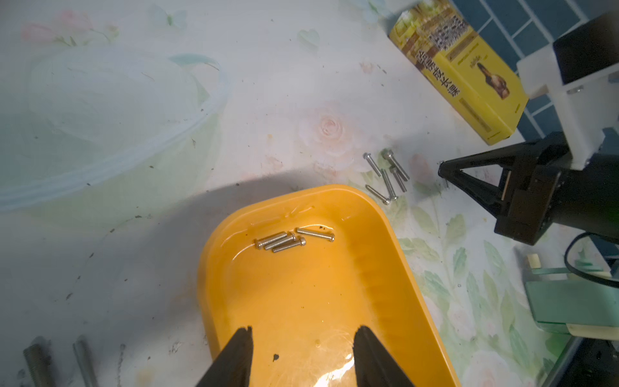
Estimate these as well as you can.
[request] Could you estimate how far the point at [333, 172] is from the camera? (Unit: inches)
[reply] 10.8 inches
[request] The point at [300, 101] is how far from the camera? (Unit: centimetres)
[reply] 29.3 centimetres
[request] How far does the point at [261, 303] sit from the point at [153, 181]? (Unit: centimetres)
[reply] 14.9 centimetres
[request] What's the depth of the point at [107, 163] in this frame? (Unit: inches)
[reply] 7.8 inches
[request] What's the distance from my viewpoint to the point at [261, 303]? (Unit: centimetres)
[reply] 20.2 centimetres
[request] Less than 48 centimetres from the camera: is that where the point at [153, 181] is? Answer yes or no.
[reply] yes
